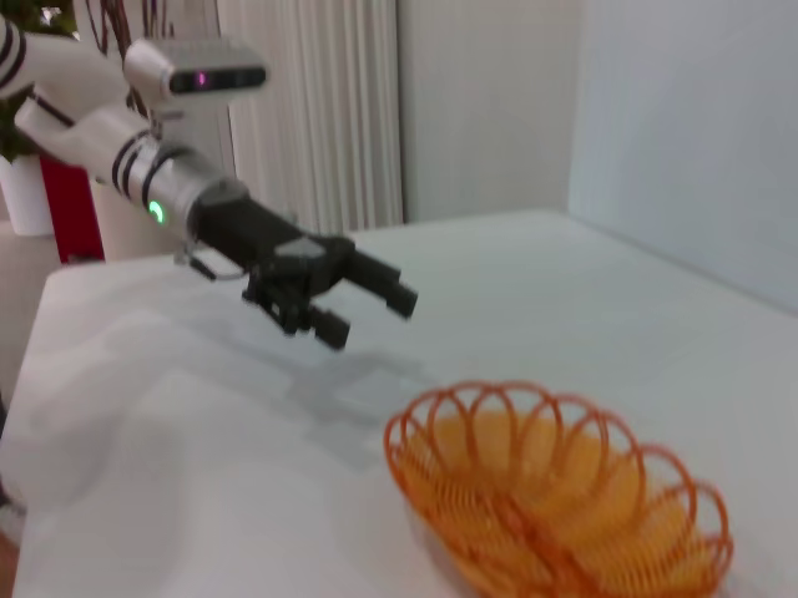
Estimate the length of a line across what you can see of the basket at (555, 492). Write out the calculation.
Real size ≈ 13.8 cm
Edge pixels: (400, 490), (716, 490)
Size in pixels = 716 − 400 = 316 px
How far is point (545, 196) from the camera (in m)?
1.145
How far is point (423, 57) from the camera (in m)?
1.502
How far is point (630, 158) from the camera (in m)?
0.788
